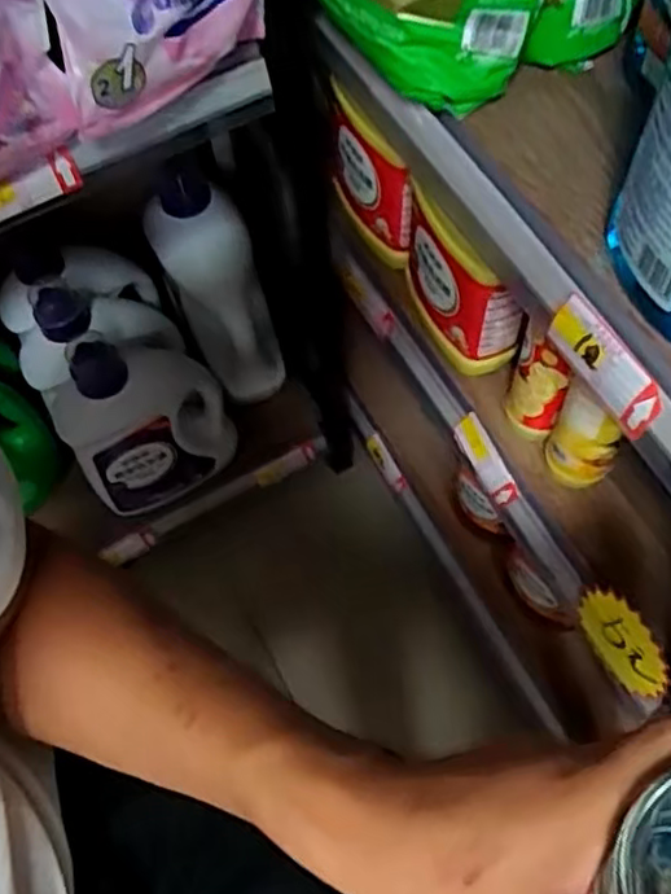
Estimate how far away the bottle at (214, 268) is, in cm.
105.8
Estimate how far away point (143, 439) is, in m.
0.98
